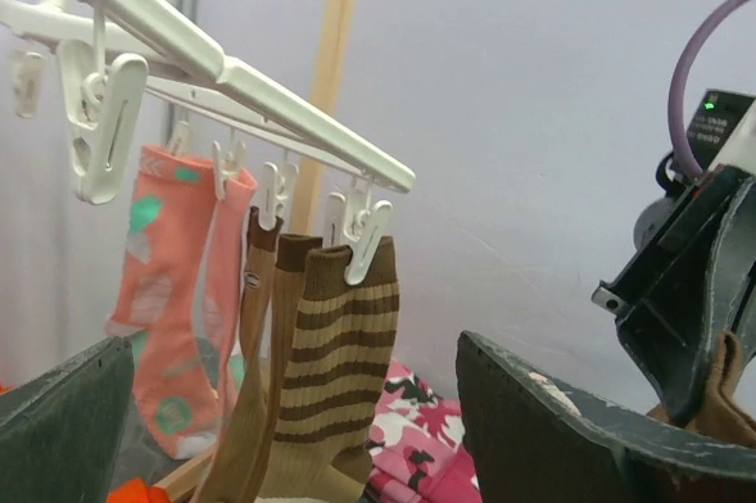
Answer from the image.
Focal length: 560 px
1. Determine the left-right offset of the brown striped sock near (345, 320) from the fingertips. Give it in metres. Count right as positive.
+0.031
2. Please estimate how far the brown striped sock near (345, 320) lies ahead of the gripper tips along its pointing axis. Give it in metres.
0.118
